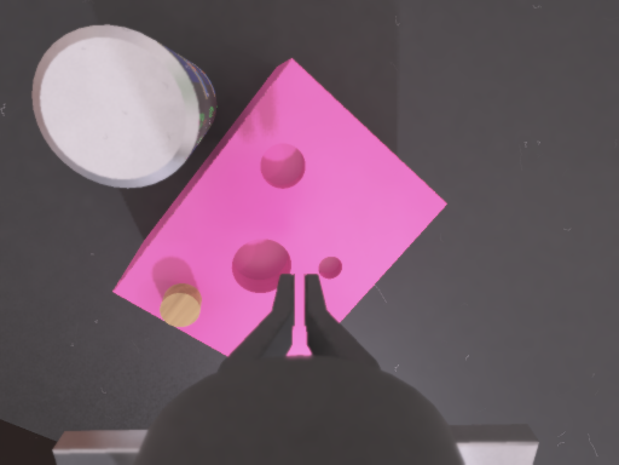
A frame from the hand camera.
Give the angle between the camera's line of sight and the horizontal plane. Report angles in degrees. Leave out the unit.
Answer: 68
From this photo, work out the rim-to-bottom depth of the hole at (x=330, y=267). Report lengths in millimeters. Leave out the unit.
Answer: 8
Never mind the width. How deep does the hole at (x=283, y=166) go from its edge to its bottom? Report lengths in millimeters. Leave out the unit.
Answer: 9
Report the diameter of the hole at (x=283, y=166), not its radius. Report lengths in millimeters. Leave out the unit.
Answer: 23
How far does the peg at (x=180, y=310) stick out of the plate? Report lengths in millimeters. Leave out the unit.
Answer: 11
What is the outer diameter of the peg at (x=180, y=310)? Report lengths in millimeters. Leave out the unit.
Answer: 20
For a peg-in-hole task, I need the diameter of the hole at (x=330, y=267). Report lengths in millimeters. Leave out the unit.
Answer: 14
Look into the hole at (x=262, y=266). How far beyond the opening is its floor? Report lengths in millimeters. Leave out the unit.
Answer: 17
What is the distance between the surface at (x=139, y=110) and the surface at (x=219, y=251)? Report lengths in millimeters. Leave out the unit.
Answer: 96
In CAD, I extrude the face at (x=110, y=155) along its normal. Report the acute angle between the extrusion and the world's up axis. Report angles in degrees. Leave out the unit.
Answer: 0
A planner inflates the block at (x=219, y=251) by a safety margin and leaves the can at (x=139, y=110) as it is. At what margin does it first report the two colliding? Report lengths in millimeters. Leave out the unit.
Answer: 10
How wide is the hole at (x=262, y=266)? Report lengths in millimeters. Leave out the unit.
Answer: 33
